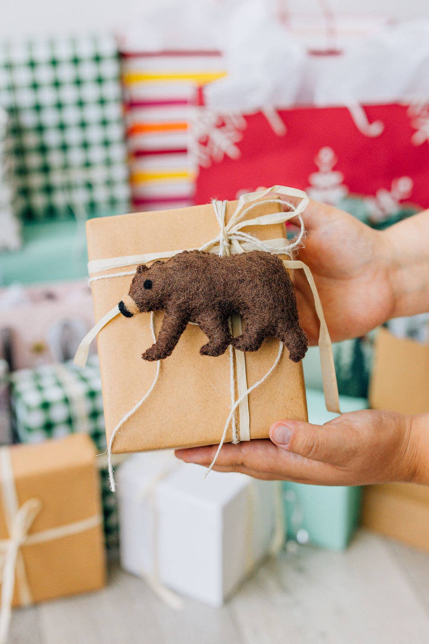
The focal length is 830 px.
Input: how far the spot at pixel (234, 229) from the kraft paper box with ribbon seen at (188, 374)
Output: 10.4 cm or so.
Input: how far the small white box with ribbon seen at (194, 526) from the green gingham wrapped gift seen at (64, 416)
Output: 18.6 cm or so.
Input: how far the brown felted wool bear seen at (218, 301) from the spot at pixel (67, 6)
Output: 68.3 cm or so.
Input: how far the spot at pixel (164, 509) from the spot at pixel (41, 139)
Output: 48.9 cm or so.
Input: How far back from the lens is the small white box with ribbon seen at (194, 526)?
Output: 90.5 cm or so.
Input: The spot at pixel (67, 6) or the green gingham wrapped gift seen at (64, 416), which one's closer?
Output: Pretty sure it's the green gingham wrapped gift seen at (64, 416).
